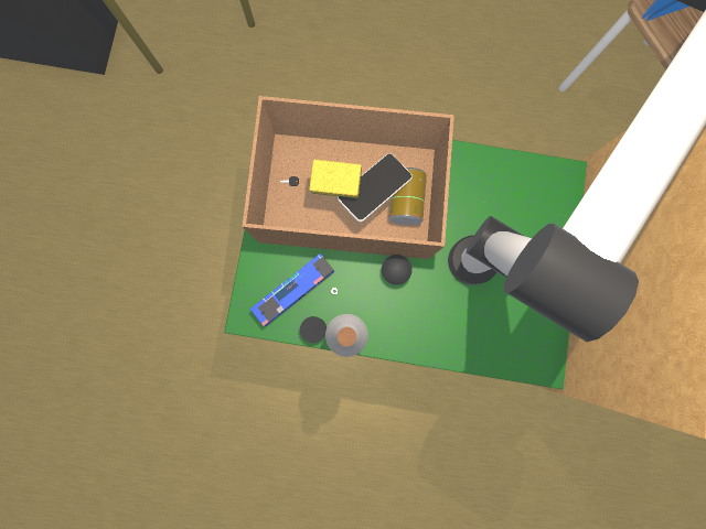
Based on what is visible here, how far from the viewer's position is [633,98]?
1755 millimetres

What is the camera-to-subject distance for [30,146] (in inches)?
66.80

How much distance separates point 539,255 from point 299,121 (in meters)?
0.70

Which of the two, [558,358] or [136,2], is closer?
[558,358]

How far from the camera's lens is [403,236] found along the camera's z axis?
1059 millimetres

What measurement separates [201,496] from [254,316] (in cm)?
87.3

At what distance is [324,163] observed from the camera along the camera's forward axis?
93.7cm

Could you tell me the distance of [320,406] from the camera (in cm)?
159.5

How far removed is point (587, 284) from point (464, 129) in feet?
4.64

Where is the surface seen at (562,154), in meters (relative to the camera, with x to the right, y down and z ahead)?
(0.758, -0.398, 1.723)

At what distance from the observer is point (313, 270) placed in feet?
3.32

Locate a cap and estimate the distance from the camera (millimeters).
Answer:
[312,330], 1005 millimeters

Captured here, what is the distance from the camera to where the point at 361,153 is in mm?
1083

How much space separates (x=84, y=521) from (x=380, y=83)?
1.80 meters

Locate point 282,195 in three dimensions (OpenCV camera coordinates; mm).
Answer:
(-157, -155, 1067)

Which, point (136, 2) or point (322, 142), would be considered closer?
point (322, 142)

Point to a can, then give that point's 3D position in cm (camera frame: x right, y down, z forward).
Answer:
(409, 200), at (11.9, -13.5, 99.4)

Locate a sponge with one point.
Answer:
[335,179]

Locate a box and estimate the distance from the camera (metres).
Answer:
(292, 290), 1.005 metres

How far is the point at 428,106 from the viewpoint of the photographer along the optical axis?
5.705 ft

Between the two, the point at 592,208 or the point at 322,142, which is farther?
the point at 322,142
